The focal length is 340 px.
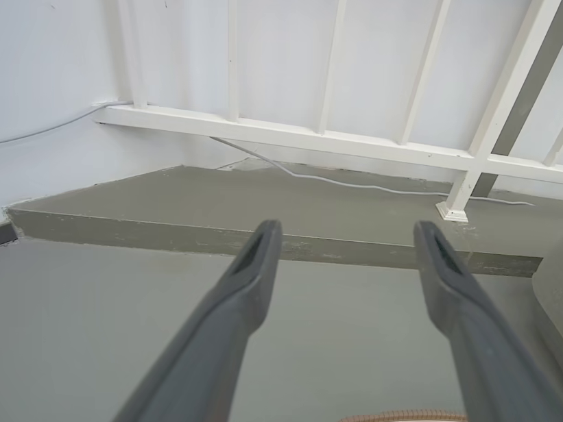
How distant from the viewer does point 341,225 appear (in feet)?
2.59

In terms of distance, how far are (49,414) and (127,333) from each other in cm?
15.0

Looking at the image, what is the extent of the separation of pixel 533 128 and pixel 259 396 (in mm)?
1001

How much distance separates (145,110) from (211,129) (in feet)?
0.45

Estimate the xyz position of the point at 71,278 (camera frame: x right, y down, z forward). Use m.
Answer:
(-0.403, 0.131, 0.711)

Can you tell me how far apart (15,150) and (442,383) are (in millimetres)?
901

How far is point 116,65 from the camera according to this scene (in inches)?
28.27

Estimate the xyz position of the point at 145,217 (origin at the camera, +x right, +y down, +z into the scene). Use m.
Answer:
(-0.284, 0.014, 0.761)

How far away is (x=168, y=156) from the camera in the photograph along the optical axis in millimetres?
916

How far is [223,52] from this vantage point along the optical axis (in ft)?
2.54

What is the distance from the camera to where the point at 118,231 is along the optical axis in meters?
0.76

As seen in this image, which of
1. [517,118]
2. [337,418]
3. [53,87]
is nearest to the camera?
[337,418]

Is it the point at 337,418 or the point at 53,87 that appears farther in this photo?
the point at 53,87

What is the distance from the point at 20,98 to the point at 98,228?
273 millimetres

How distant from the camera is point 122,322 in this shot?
0.64m

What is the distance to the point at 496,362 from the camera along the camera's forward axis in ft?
0.19

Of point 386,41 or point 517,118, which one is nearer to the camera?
point 386,41

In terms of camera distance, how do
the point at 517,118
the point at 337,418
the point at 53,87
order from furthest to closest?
the point at 517,118, the point at 53,87, the point at 337,418

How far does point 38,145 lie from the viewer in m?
0.72

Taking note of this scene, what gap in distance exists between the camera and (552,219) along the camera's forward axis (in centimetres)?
89.0

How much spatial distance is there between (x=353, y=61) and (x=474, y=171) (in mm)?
395

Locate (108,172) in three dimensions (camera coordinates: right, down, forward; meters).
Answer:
(-0.395, -0.088, 0.840)
